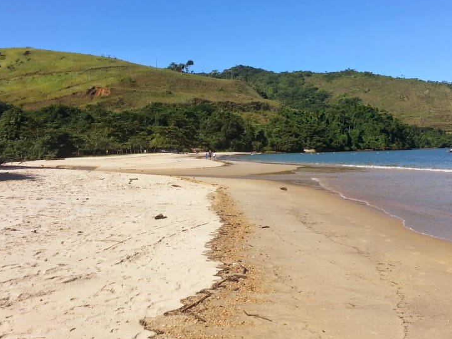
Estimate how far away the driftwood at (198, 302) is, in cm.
451.4
